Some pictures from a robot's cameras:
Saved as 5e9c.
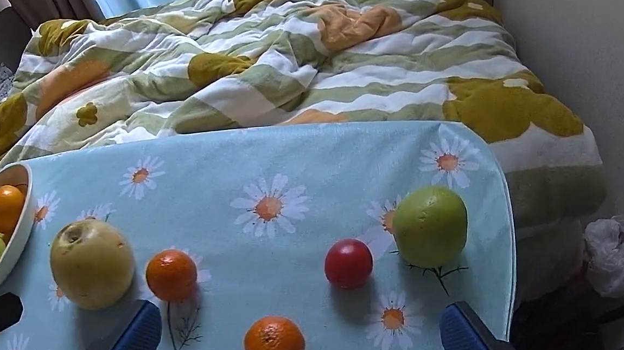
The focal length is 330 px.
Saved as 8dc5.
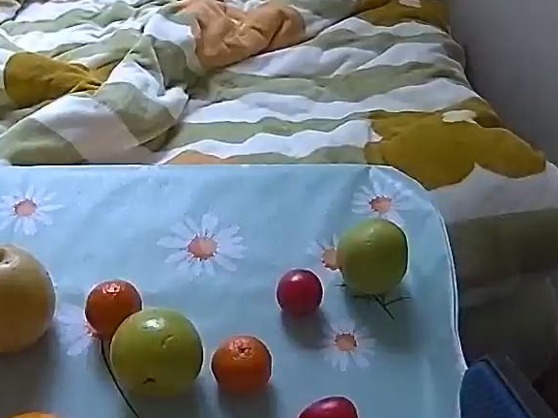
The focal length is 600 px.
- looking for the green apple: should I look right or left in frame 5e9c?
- right
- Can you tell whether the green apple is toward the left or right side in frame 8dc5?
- left
